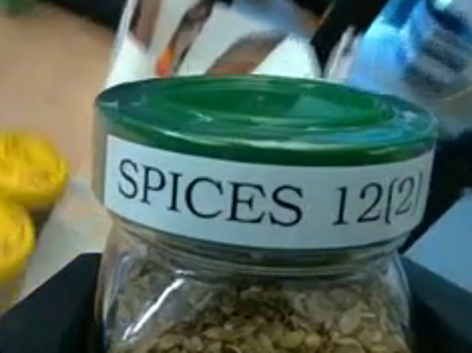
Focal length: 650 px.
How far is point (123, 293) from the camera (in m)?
0.08
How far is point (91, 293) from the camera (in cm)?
9.1
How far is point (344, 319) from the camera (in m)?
0.08
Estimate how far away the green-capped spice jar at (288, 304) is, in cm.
8.3
